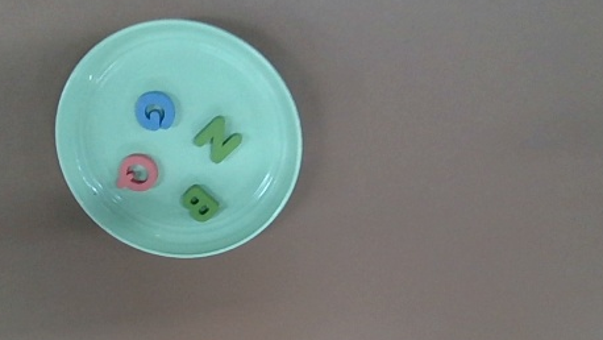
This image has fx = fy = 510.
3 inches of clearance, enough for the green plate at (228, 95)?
nope

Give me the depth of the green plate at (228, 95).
41.6 centimetres

